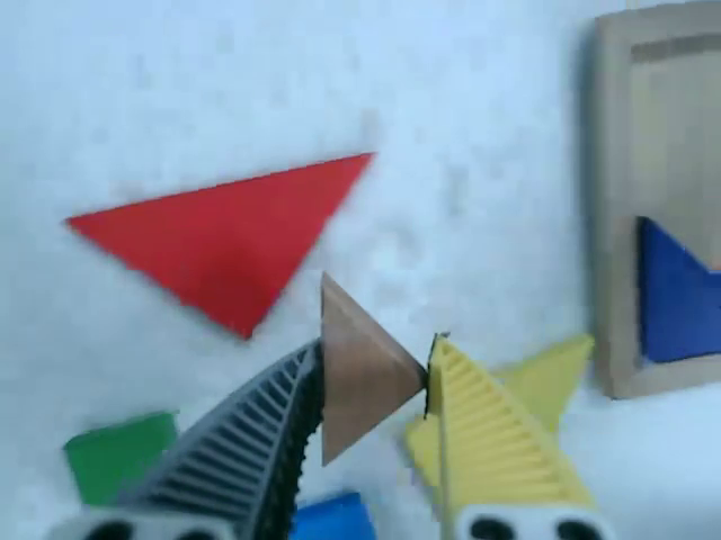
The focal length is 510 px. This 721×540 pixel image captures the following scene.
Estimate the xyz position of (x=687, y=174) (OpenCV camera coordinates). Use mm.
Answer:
(105, -31, 164)

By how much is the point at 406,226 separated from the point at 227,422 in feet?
0.31

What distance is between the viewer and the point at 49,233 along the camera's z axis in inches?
6.82

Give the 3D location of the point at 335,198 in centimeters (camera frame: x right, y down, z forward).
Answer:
(-0.8, -2.4, 16.6)

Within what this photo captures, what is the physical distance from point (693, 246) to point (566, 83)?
69 mm

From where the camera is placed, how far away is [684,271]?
0.17m

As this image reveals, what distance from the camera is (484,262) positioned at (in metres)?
0.17

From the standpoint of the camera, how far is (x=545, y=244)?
0.557 ft

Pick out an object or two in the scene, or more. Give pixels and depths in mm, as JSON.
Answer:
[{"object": "red triangle", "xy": [225, 242], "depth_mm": 167}, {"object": "green square", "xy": [118, 455], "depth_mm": 177}, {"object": "small brown triangle", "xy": [361, 383], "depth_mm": 118}, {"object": "small blue triangle", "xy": [331, 519], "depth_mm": 183}, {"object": "big yellow triangle", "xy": [546, 376], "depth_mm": 172}]

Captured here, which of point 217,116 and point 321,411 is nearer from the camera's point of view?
point 321,411

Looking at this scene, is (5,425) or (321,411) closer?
(321,411)

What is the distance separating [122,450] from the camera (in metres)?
0.18

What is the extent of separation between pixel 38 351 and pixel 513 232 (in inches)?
6.68

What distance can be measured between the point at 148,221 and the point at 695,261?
0.18 meters

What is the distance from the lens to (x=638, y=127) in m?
0.16

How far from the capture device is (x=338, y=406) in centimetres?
11.9

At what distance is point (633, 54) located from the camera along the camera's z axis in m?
0.16
